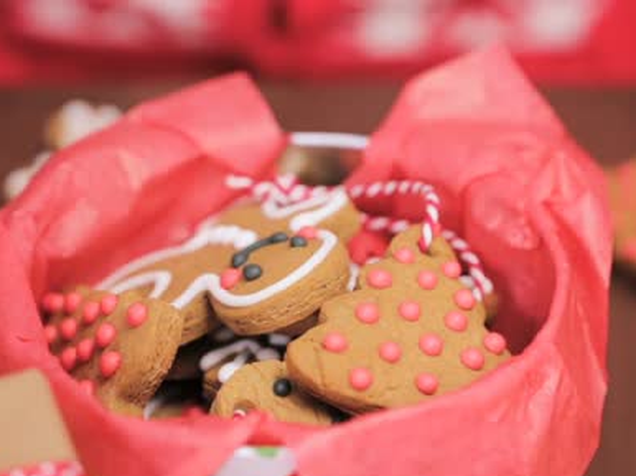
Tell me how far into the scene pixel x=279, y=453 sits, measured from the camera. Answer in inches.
14.7
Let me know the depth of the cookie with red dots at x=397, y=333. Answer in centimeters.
41.8
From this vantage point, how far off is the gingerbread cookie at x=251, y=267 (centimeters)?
42.7
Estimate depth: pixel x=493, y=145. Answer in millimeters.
465
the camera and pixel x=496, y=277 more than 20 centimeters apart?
yes
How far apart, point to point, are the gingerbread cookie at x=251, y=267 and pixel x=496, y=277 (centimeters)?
8.1
